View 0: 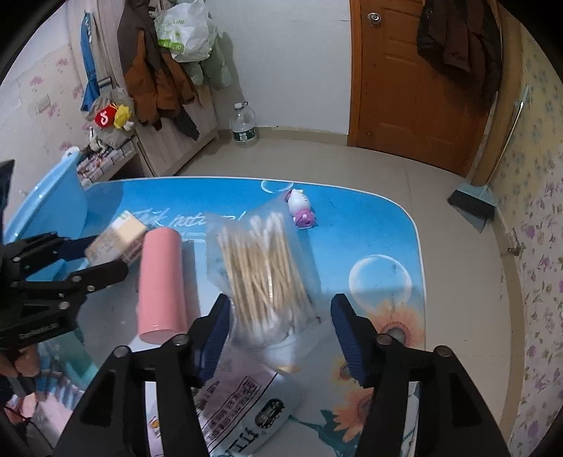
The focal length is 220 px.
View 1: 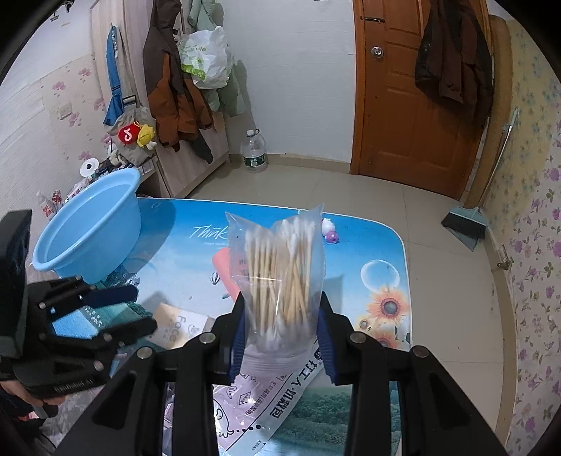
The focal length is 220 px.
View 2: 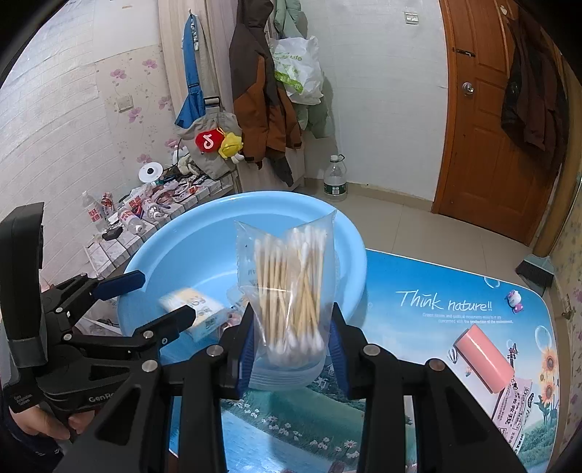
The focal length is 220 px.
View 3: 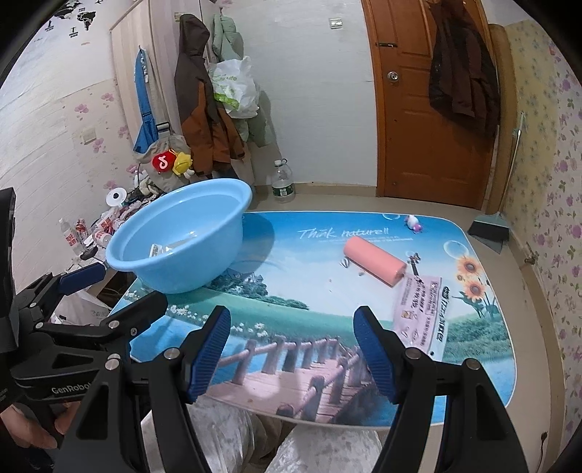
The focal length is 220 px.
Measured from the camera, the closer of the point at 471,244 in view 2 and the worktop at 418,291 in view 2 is the worktop at 418,291 in view 2.
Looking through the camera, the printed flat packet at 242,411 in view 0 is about 3.6 inches away.
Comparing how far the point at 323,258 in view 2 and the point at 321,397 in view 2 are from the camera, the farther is the point at 321,397 in view 2.
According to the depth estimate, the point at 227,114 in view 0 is 54.1 inches from the camera.
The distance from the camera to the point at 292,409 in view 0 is 3.7 inches.
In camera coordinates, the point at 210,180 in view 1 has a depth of 61.3 inches.
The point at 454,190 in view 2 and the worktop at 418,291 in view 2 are 52.1 inches apart.
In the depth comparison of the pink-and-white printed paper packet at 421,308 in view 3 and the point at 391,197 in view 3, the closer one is the pink-and-white printed paper packet at 421,308 in view 3.
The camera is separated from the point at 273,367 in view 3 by 7.9 inches.
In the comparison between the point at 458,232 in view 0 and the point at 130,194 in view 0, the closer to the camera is the point at 130,194 in view 0.
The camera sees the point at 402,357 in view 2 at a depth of 7.7 inches.
